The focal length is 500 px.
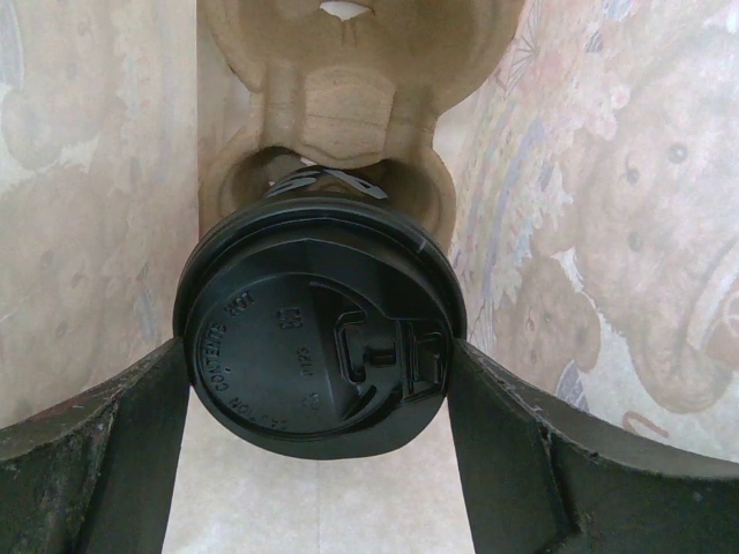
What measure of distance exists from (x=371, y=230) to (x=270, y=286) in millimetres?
31

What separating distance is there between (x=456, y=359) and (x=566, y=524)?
0.06 meters

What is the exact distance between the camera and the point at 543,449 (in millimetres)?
83

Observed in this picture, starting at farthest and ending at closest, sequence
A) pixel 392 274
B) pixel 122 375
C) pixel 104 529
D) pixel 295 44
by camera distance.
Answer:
pixel 295 44 → pixel 392 274 → pixel 122 375 → pixel 104 529

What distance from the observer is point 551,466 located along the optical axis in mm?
80

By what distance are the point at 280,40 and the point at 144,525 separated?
0.17 meters

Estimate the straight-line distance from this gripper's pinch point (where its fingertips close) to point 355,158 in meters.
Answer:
0.10

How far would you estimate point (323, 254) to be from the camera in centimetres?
12.5

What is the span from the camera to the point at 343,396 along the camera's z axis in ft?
0.45

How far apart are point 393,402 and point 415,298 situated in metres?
0.03

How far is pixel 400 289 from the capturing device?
0.421 feet

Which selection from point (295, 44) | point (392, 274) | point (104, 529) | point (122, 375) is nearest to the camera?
point (104, 529)

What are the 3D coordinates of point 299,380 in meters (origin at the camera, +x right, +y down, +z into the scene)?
(-0.019, 0.028, 0.136)

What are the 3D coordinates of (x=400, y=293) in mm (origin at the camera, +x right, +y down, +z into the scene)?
(8, 4, 129)

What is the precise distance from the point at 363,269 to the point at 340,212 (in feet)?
0.06

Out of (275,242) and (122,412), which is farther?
(275,242)

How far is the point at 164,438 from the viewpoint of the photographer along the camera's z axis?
113 millimetres

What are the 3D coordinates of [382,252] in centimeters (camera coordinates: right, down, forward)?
(0.3, -0.6, 12.8)

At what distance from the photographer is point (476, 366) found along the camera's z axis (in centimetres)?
12.1

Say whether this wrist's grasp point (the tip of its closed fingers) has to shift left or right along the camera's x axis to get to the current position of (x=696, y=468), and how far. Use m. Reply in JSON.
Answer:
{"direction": "right", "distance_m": 0.053}

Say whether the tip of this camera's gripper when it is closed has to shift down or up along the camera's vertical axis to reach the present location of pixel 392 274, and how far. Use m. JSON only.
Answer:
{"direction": "up", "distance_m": 0.022}

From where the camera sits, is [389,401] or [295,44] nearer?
[389,401]

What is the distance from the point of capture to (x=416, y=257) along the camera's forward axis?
0.14 m

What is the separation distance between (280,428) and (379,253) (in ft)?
0.19

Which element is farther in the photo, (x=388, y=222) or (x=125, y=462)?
(x=388, y=222)

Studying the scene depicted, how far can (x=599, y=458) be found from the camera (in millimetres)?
69

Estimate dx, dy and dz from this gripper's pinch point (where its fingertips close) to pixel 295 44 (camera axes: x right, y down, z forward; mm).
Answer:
(-15, -114, 50)
